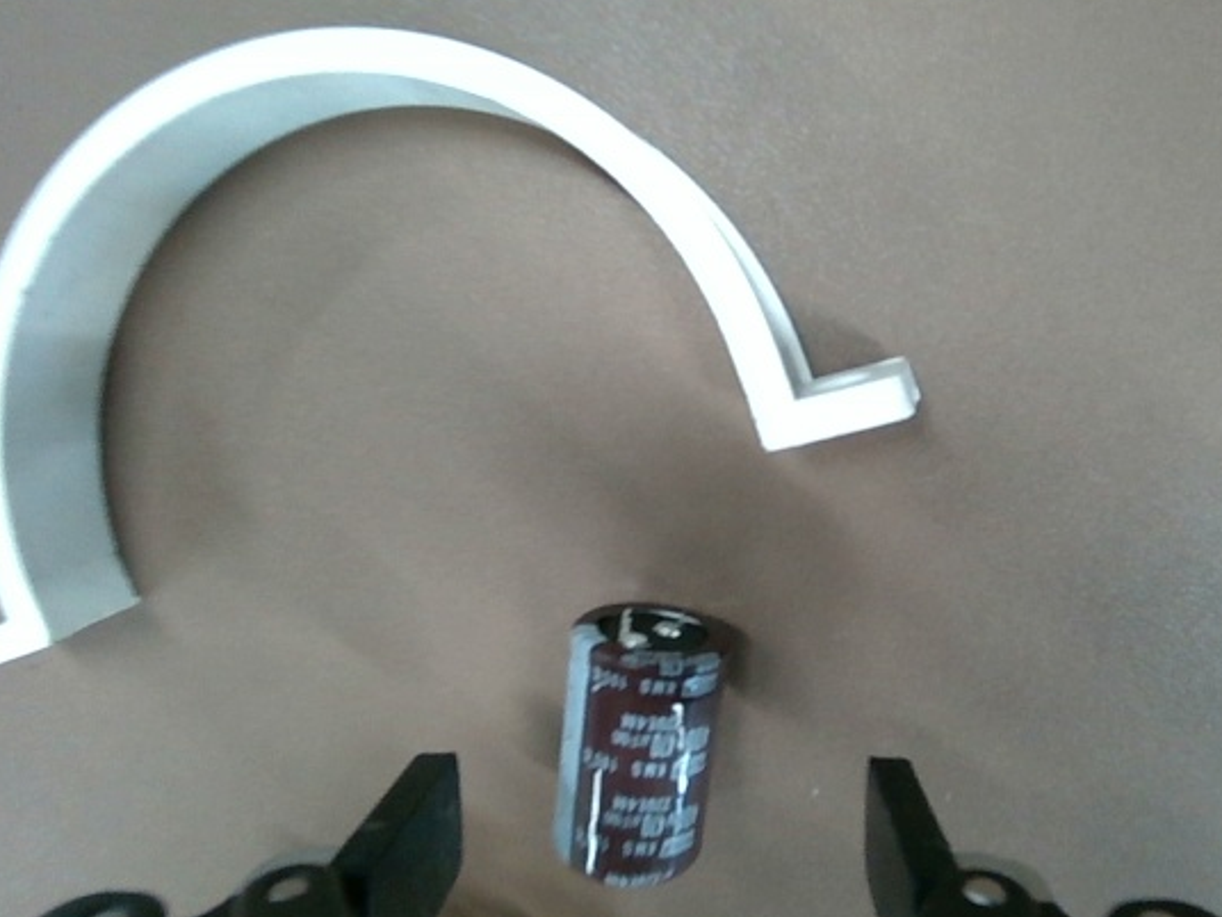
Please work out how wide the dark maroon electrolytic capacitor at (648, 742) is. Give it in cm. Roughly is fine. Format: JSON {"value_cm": 3}
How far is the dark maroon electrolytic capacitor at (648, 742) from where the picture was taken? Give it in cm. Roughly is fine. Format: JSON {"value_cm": 16}
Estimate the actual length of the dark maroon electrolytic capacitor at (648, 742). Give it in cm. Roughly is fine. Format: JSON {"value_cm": 5}
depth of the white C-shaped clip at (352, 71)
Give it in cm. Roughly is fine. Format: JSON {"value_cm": 15}
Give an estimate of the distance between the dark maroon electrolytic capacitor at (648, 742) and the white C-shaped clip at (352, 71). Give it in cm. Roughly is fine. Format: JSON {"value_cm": 13}
